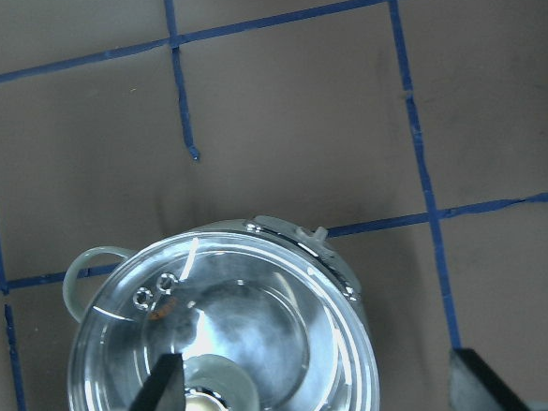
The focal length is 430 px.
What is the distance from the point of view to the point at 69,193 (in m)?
0.494

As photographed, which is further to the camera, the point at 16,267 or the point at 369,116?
the point at 16,267

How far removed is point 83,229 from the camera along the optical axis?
491mm

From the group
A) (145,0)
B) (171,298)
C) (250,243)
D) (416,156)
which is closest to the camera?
(250,243)

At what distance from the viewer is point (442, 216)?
1.461 feet

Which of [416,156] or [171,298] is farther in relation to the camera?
[416,156]

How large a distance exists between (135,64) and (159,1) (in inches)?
2.97

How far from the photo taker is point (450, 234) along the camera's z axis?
0.444 metres

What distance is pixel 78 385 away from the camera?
350 millimetres

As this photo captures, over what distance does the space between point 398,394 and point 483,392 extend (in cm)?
36.7

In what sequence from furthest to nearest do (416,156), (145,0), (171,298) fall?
(145,0)
(416,156)
(171,298)

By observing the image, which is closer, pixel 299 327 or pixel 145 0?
pixel 299 327

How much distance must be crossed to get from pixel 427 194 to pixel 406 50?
155 millimetres

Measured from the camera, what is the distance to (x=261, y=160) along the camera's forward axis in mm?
469

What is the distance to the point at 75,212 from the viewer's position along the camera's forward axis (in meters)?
0.493

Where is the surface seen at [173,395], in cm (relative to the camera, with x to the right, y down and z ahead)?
(-3.1, 5.8, 13.4)

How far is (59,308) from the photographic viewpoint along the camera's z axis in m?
0.493

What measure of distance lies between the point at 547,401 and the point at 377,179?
0.922 ft

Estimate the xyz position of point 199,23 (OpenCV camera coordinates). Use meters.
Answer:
(-0.083, -0.202, 0.480)

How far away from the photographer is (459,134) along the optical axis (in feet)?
1.461

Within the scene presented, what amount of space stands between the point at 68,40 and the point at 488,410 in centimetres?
53.9

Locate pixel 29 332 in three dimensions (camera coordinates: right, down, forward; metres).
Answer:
(-0.276, 0.144, 0.496)

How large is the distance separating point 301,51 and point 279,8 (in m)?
0.054
